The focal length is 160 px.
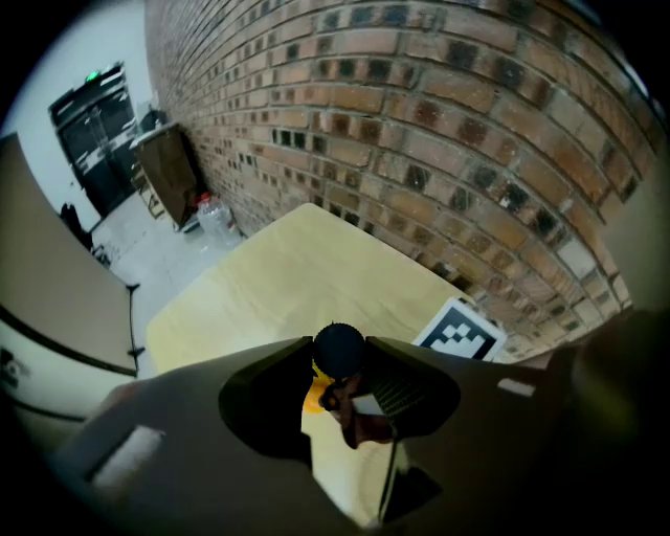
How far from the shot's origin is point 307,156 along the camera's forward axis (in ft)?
1.314

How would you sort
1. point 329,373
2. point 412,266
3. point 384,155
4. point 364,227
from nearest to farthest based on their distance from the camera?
point 329,373 < point 384,155 < point 412,266 < point 364,227

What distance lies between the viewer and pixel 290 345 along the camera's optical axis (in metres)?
0.081

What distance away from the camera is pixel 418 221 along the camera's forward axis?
0.336 meters

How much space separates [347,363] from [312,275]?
0.940 ft

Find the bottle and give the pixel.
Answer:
(315, 393)

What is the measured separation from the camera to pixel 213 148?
718 mm

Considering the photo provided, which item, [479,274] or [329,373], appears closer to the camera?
[329,373]

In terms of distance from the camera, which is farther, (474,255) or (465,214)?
(474,255)

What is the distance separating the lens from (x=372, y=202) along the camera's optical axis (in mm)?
382

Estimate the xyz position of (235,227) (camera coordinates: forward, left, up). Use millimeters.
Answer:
(1281, 937, 327)

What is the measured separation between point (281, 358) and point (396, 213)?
0.379m

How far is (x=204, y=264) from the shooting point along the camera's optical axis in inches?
46.93

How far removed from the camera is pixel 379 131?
0.837 ft

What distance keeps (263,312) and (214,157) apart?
1.171 meters

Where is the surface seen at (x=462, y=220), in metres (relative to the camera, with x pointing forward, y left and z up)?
(0.268, -0.257, 0.088)

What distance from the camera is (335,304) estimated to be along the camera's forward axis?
1.051 feet

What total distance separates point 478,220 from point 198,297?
0.628 m
